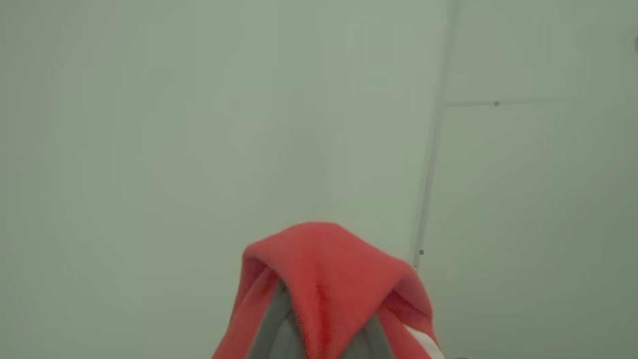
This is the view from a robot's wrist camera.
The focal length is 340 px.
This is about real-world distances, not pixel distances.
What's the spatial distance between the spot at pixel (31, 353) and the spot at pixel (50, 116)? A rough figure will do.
~30 cm
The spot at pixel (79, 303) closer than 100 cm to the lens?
yep
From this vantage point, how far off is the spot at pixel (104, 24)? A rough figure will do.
~41 cm
